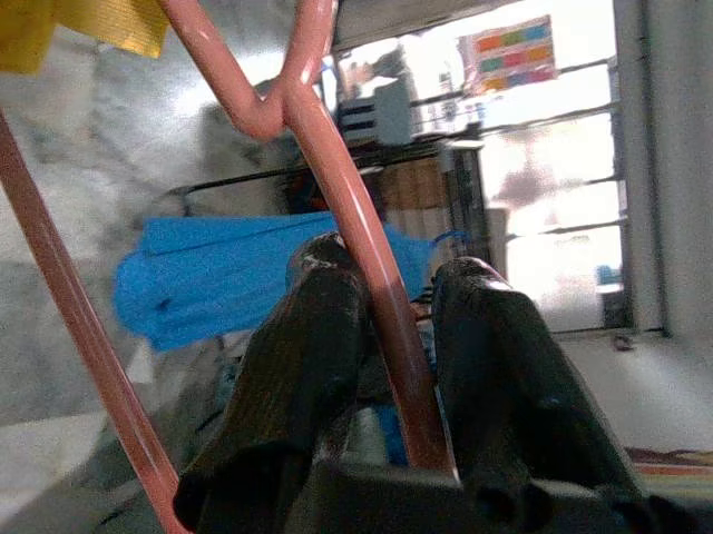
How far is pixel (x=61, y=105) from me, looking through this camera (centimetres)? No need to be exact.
Its depth is about 98 centimetres.

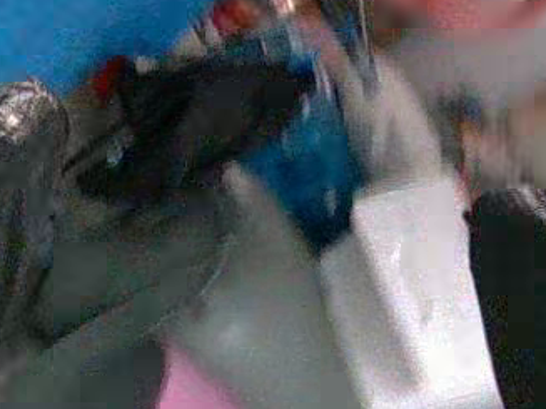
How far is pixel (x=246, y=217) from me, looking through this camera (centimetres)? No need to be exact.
Its depth is about 105 centimetres.

